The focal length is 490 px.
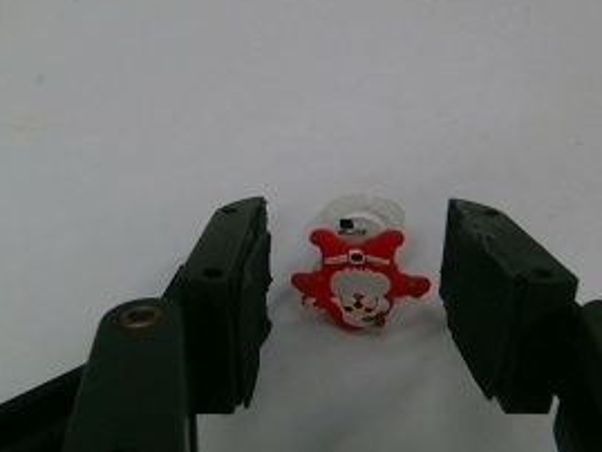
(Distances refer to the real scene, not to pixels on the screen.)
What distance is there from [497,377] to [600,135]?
10.2 cm

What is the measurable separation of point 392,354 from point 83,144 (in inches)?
4.05

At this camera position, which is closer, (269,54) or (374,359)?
(374,359)

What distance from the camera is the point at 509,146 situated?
0.138 m

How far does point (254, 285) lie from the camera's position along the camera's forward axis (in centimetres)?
8.7

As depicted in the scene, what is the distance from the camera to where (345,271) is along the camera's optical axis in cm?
8.9

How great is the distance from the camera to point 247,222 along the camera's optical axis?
91mm

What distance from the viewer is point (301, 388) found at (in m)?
0.105

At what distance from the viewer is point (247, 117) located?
14.6 cm

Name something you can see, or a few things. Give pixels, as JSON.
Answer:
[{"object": "clear plastic ring", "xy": [359, 283]}]

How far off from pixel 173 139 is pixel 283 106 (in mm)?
34

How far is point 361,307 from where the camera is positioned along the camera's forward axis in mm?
93

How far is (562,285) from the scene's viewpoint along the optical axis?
2.67 inches

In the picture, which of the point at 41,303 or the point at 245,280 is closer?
the point at 245,280

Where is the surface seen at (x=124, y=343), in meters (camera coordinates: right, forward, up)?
(-0.023, 0.065, -0.016)

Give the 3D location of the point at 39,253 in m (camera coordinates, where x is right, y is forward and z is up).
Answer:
(-0.065, 0.123, -0.007)

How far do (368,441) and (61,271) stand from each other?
82mm

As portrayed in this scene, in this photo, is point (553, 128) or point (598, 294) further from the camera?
point (553, 128)
